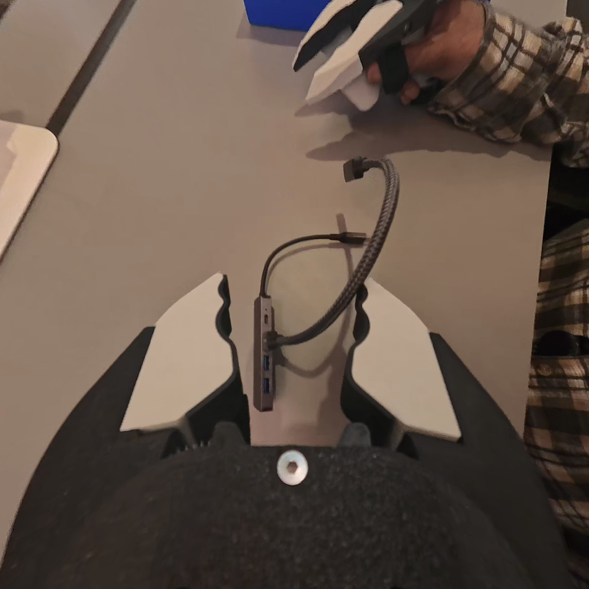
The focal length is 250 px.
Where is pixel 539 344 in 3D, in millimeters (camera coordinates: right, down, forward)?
(277, 56, 282)

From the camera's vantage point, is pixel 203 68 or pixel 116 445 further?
pixel 203 68

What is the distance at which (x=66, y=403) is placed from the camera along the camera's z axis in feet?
0.805

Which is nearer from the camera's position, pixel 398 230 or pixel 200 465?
pixel 200 465

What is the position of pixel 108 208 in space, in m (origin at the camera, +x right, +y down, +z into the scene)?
(-0.215, -0.100, 0.291)

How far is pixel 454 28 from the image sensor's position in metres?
0.213

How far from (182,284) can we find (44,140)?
0.264 m

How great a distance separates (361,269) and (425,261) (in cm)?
17.9

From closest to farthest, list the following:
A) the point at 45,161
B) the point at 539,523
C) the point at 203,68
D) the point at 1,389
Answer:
the point at 539,523, the point at 1,389, the point at 45,161, the point at 203,68

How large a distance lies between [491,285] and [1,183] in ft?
1.850

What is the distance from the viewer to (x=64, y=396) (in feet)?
0.810

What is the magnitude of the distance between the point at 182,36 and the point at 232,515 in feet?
1.685

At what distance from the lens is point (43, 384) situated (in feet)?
0.821

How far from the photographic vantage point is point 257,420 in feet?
0.773

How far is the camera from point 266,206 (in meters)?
0.284

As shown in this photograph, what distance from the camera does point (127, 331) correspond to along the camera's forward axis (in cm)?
25.9

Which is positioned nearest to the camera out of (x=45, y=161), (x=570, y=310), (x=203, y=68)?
(x=570, y=310)

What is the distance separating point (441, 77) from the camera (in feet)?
0.803

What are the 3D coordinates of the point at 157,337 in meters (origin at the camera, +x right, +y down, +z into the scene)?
(-0.046, 0.014, 0.084)

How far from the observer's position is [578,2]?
1.281 m

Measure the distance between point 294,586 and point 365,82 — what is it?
32.2cm

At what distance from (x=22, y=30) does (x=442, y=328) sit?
678mm

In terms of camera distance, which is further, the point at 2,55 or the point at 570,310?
the point at 2,55
